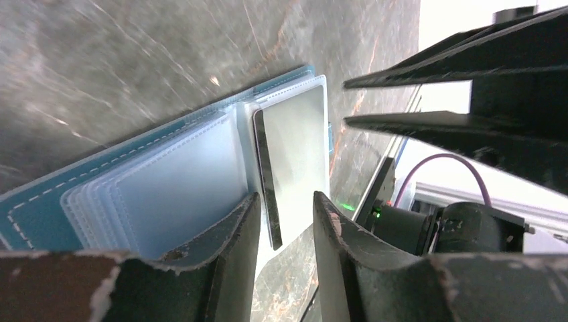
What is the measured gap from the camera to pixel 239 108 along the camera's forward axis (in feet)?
0.425

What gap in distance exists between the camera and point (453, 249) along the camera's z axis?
0.895ft

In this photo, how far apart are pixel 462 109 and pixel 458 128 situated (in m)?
0.452

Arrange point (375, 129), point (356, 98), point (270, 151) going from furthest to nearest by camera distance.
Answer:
point (356, 98) > point (375, 129) > point (270, 151)

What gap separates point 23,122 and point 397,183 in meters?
0.464

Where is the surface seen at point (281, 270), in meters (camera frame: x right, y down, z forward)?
(-0.005, 0.076, 0.203)

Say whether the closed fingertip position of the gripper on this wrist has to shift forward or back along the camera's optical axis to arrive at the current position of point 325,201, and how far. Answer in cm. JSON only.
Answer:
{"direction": "back", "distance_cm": 2.6}

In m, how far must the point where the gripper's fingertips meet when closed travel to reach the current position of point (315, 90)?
0.061

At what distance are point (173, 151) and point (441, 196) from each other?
0.642 meters

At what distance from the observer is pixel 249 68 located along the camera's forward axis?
13.6 cm

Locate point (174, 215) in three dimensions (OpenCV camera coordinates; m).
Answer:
(-0.043, 0.020, 0.110)

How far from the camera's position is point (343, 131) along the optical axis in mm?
249

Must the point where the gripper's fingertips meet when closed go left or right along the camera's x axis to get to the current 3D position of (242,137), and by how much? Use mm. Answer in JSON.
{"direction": "left", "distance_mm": 20}

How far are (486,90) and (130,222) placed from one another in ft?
0.616

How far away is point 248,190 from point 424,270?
0.116 m

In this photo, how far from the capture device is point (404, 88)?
416mm

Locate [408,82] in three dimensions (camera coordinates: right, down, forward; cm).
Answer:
(6.1, -4.0, 14.6)

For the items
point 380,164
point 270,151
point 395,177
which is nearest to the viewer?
point 270,151

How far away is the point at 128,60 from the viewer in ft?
0.294

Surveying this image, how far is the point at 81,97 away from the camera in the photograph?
0.081 metres

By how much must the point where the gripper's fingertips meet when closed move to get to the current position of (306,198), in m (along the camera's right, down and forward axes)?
(0.013, 0.004, 0.031)

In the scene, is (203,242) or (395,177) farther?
(395,177)

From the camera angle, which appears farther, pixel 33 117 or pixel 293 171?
pixel 293 171

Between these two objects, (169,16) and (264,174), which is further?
(264,174)

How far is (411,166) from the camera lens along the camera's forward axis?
547mm

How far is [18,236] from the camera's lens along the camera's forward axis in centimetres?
7.4

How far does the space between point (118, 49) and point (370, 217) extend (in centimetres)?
30.8
